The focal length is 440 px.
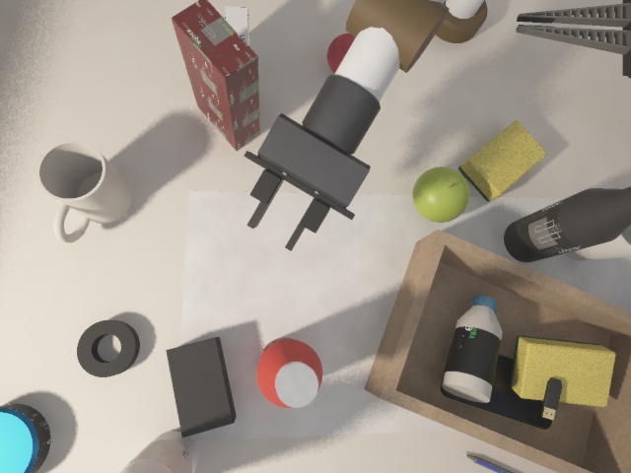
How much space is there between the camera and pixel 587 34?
0.49m

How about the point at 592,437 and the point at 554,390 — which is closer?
the point at 554,390

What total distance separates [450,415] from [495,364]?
0.08m

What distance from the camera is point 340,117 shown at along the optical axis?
0.38 metres

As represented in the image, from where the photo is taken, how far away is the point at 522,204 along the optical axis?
61.5 centimetres

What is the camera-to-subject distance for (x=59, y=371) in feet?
1.66

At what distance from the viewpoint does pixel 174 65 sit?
60.1 cm

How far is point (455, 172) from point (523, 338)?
0.22 m

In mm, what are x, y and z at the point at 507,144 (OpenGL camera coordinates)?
(258, 124, -593)

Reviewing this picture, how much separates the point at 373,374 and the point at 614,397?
29.9cm

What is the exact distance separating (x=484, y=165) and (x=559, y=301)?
194 mm

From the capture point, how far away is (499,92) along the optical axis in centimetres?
64.9

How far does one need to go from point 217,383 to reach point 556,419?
42.2cm

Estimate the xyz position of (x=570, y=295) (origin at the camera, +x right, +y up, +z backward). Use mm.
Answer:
(297, -68, -514)

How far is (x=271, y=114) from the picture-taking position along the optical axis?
1.975 ft

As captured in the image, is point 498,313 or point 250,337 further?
point 498,313

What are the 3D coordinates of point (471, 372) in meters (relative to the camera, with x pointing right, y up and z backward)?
(0.173, -0.151, -0.487)

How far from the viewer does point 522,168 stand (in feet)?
1.93

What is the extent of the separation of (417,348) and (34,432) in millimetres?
437

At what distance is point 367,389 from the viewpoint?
0.52m

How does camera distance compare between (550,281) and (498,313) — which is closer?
(550,281)
